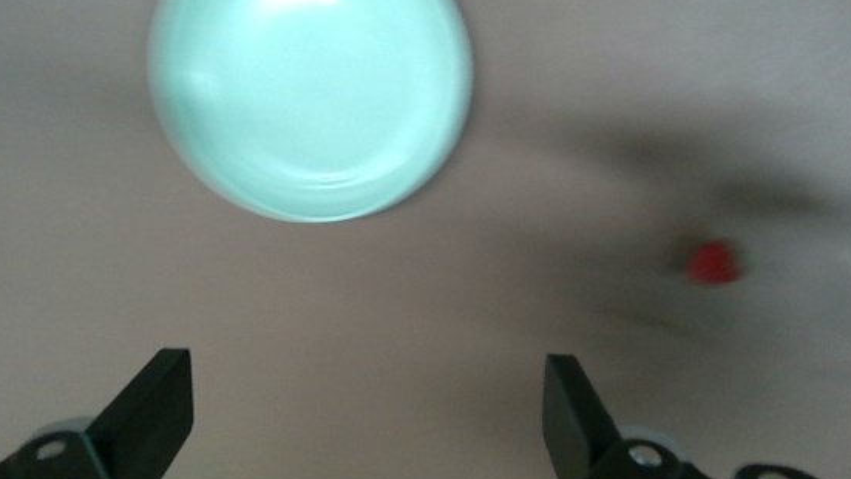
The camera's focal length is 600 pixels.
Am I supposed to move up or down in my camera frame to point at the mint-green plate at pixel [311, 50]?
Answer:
Up.
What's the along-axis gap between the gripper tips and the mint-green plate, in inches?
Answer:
Approximately 9.8 in.
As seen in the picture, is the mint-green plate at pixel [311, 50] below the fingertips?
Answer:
No.
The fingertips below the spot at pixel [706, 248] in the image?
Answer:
Yes.
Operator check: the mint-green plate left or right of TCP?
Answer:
Left.
